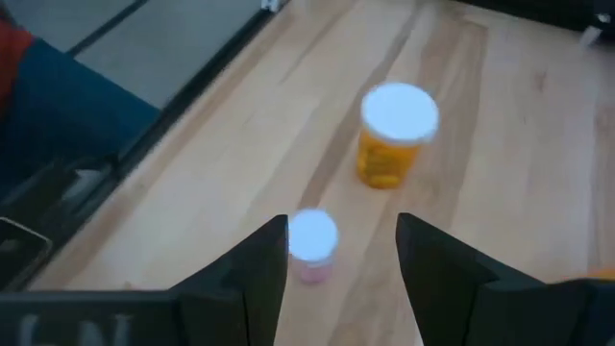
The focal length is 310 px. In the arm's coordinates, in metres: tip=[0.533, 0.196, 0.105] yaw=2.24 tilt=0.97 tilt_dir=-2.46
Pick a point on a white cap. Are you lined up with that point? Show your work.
White cap: pixel (398, 106)
Spot straight below the gripper: (332, 298)
Offset right in the image ≈ 0.039 m
Offset up in the image ≈ 0.088 m
Image right, in the arm's axes = (cos(yaw), sin(yaw)) = (cos(2.24), sin(2.24)) = (-0.620, 0.784)
Image up, in the arm's axes = (-sin(yaw), cos(yaw)) = (-0.784, -0.620)
Move = offset right × image right + offset up × image up = 0.039 × (-0.620, 0.784) + 0.088 × (-0.784, -0.620) = (-0.093, -0.024) m
Target = tip + move = (0.533, 0.196) + (-0.093, -0.024) = (0.440, 0.172) m
Distance to move = √((-0.093)² + (-0.024)²) = 0.096 m
Lined up (within 0.02 m)? 0.096 ≥ 0.02, so no
